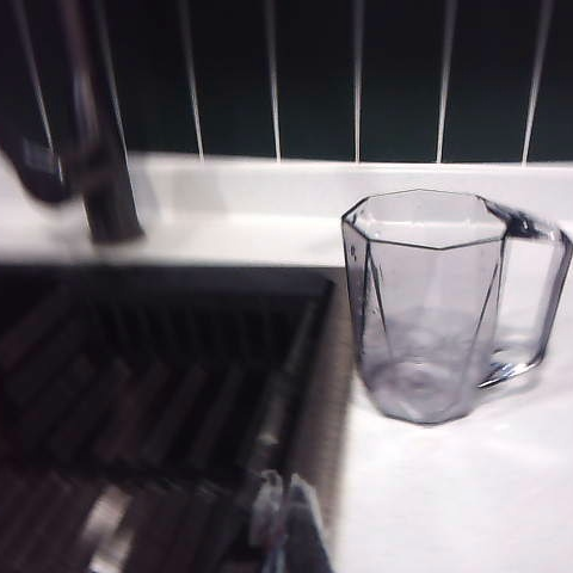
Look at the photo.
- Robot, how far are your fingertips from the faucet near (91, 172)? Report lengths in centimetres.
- Distance is 40.8 cm.
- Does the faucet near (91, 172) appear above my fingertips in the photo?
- Yes.
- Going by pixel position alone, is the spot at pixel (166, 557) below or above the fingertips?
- The spot at pixel (166, 557) appears below the fingertips in the camera image.
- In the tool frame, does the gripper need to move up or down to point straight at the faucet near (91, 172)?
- Go down.
